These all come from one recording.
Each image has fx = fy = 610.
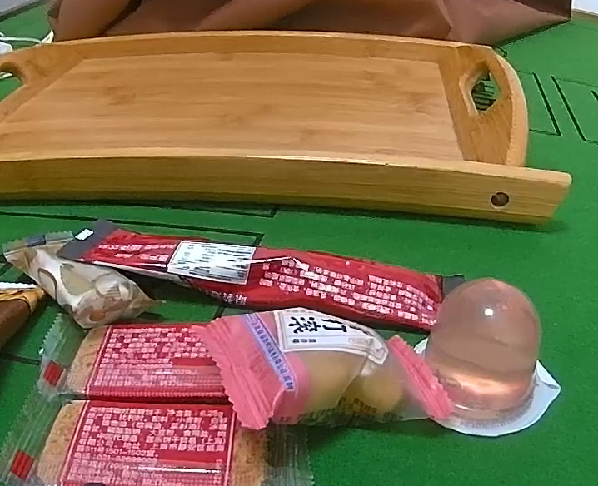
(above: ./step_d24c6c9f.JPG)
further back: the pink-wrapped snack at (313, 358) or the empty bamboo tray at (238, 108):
The empty bamboo tray
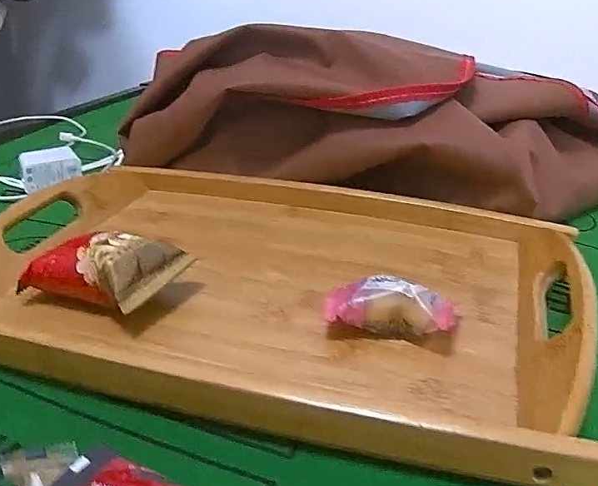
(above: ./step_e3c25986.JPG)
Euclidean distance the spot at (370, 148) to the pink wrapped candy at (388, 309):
18 cm
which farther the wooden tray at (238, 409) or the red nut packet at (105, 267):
The red nut packet
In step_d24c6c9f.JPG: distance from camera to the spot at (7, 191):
30 cm
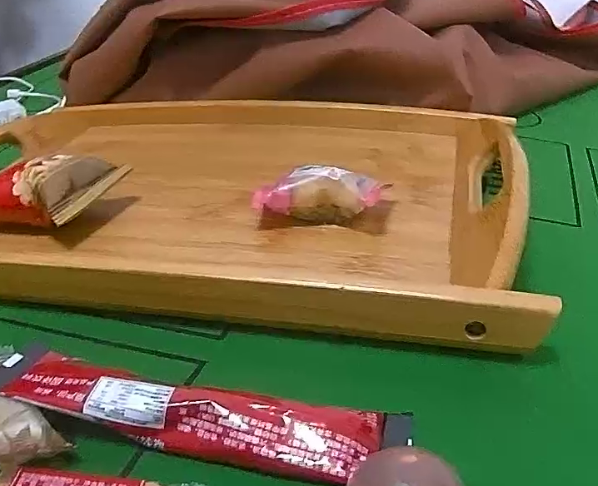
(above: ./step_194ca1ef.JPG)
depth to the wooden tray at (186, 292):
25 cm
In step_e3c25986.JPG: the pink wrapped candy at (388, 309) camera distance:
30 cm
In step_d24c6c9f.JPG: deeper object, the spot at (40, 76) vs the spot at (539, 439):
The spot at (40, 76)
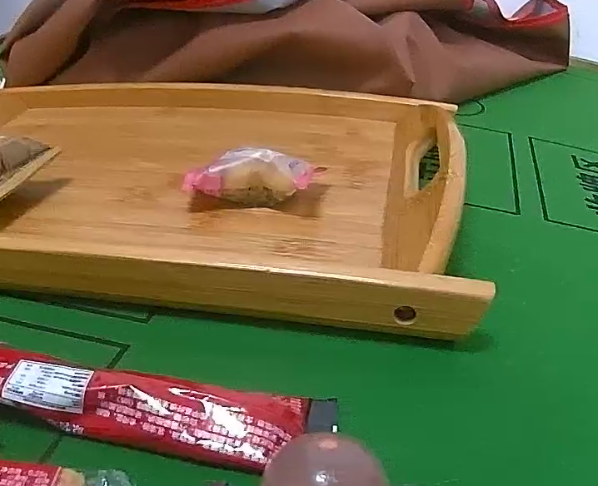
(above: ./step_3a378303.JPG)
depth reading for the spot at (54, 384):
19 cm
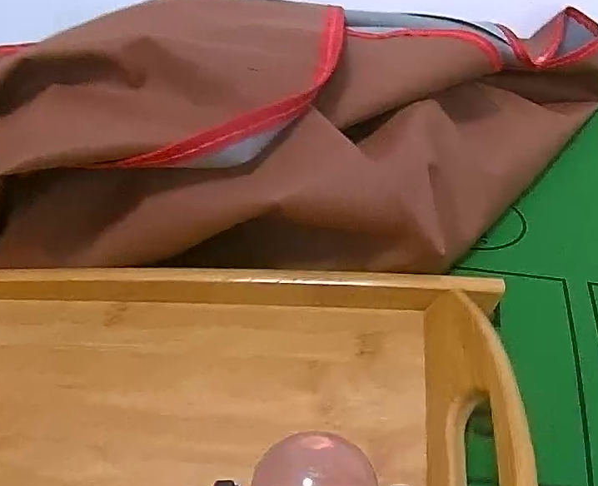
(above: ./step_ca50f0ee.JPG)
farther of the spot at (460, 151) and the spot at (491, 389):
The spot at (460, 151)
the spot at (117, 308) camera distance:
34 cm
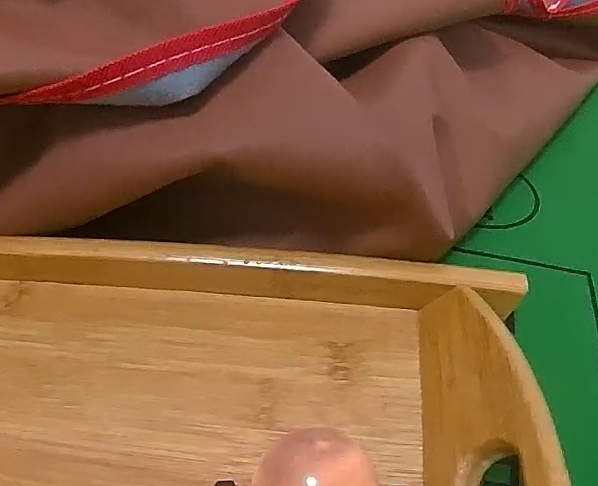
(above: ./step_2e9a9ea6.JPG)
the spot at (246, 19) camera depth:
23 cm
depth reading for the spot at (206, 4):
25 cm
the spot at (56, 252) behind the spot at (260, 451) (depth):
5 cm
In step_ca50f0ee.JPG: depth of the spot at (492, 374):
25 cm
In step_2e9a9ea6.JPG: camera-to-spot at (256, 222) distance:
24 cm
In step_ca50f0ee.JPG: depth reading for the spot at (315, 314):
33 cm
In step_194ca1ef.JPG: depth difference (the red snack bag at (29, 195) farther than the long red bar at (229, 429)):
12 cm
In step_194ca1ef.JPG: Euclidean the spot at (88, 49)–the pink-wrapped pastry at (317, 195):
33 cm
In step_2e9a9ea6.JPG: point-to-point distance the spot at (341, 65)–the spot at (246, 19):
8 cm
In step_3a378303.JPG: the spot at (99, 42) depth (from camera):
47 cm
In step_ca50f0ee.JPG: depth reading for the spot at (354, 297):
33 cm
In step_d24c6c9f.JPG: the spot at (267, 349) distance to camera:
17 cm
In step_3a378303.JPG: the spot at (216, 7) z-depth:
44 cm
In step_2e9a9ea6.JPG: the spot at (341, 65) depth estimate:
30 cm
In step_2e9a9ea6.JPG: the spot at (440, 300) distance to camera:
24 cm
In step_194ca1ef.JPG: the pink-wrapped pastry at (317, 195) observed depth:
31 cm
